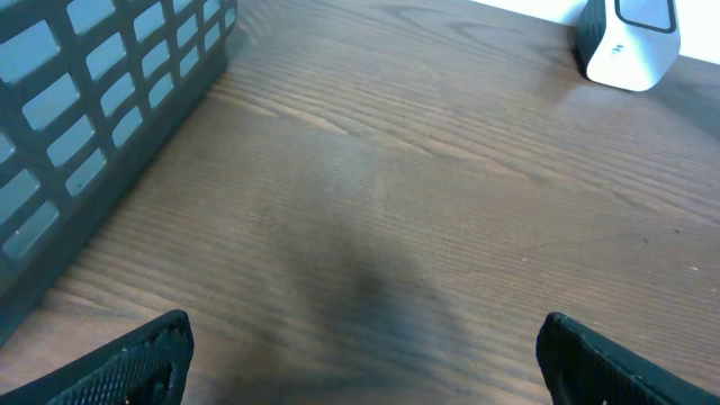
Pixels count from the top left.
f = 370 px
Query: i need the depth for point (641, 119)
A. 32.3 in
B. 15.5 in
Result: B
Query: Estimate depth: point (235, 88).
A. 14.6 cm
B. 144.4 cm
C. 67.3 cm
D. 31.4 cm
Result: D
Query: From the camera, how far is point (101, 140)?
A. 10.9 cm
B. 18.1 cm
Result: B
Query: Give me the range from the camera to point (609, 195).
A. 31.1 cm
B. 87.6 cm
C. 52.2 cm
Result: A
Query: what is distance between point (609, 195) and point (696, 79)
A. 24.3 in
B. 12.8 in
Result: B
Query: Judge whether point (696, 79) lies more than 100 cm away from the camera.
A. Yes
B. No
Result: B
